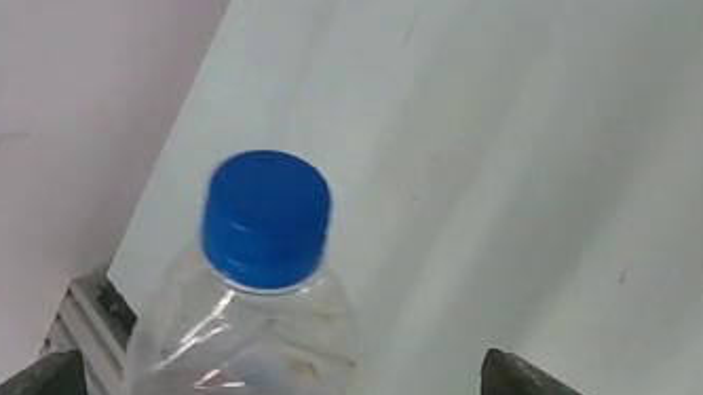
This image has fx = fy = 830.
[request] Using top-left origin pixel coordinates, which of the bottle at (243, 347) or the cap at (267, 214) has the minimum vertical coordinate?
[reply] The cap
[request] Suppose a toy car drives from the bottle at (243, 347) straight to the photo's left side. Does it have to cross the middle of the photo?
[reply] No
